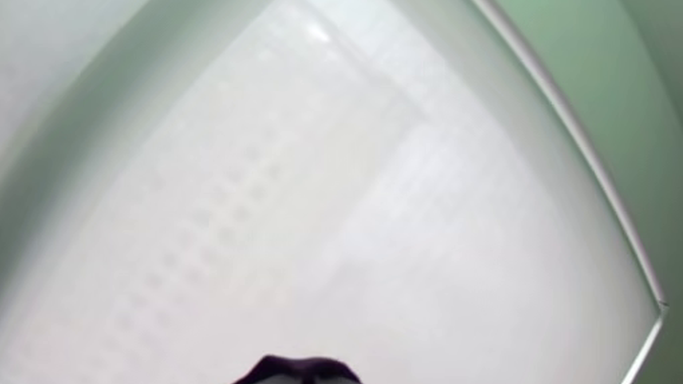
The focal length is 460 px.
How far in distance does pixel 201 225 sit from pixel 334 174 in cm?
20.6

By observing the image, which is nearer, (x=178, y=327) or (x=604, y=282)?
(x=178, y=327)

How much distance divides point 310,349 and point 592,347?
2.430ft

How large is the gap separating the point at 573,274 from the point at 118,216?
892 mm

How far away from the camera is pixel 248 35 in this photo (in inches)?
24.52

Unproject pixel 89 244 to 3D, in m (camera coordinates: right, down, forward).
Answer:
(-0.337, 0.062, 0.552)

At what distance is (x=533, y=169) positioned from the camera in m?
0.841

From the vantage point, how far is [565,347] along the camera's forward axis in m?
0.928

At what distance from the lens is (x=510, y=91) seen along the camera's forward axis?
0.811m

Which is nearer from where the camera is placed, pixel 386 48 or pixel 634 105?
pixel 386 48

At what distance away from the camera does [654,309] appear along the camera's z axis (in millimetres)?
1088

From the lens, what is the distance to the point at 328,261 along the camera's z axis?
27.11 inches

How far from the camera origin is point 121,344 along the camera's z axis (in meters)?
0.572

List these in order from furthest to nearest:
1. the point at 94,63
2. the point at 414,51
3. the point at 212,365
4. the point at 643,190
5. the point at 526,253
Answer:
the point at 643,190 > the point at 526,253 > the point at 414,51 > the point at 212,365 > the point at 94,63

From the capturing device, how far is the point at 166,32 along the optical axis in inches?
22.74

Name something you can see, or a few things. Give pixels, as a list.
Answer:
- t-shirt (283, 365)

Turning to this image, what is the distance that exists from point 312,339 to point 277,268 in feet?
0.423

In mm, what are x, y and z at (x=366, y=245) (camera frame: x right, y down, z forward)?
(39, 82, 712)
